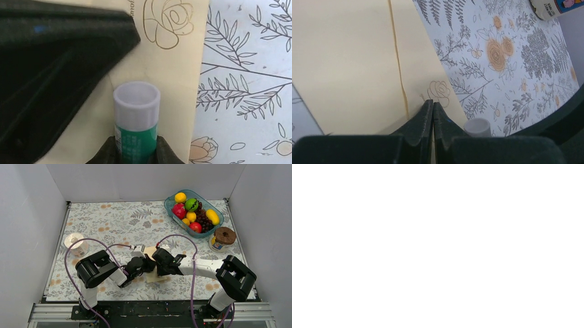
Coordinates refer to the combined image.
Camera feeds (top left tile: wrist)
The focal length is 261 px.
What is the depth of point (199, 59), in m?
0.133
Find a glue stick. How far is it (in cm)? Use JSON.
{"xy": [136, 123], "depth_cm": 10.4}
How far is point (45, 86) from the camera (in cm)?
10.3
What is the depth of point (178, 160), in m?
0.108
